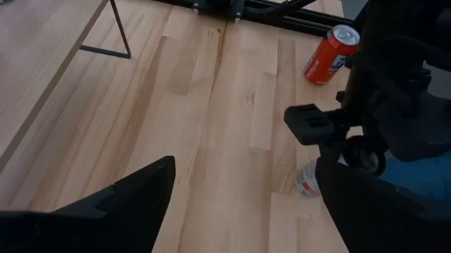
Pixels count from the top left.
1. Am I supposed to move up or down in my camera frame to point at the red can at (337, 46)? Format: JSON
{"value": "up"}
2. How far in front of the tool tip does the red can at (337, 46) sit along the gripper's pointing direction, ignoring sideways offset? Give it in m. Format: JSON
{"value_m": 0.363}
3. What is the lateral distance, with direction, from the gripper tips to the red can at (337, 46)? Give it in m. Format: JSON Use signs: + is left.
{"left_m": -0.198}
